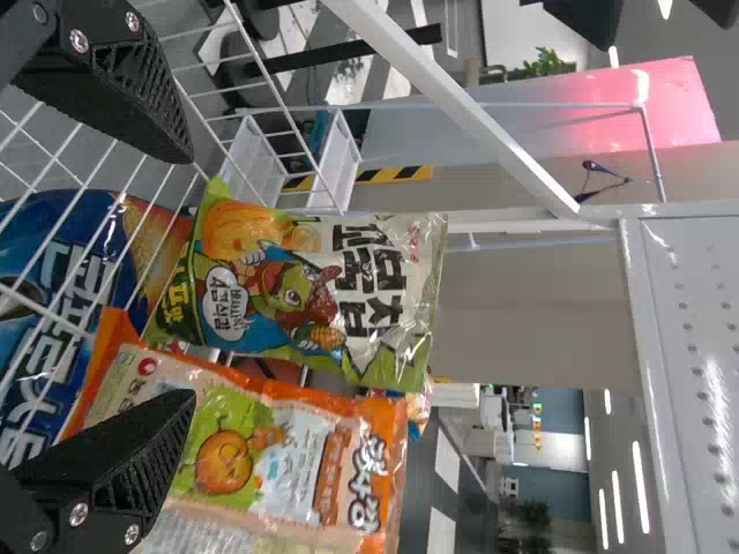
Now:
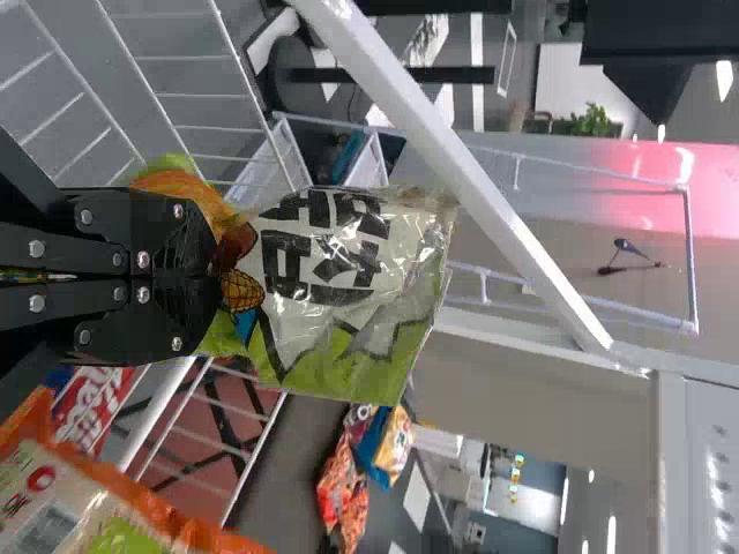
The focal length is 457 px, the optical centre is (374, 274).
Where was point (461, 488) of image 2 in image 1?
[487, 445]
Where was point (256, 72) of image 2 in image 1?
[212, 73]
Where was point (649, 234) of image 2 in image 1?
[616, 156]
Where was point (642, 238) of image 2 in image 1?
[610, 160]
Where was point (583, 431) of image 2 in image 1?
[589, 352]
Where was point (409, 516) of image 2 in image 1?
[443, 480]
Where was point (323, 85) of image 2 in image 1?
[278, 75]
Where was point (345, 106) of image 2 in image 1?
[304, 92]
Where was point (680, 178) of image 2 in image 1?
[639, 97]
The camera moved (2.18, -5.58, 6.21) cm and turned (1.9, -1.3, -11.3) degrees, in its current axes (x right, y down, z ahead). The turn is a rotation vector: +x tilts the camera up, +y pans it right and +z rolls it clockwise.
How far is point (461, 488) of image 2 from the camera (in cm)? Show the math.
In image 1: (487, 445)
Lens distortion: small
Without the rotation = (487, 445) rotated by (-1.9, 1.3, 11.3) degrees = (462, 484)
Disparity in y = 484 - 488 = -4 px, too small to triangulate
Depth ≈ 694.0 cm
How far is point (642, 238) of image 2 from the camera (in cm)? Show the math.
In image 1: (610, 160)
Lens distortion: small
Without the rotation = (610, 160) rotated by (-1.9, 1.3, 11.3) degrees = (638, 224)
Disparity in y = 224 - 238 = -14 px
Pixels from centre = 224 - 274 = -50 px
Depth = (focal length × move down - pixels from centre × move ahead) / disparity = (457 × (-5.58) - (-50) × 6.21) / (-14) = (-2550.06 - (-310.5)) / (-14) = -2239.56 / (-14) = 160.0 cm
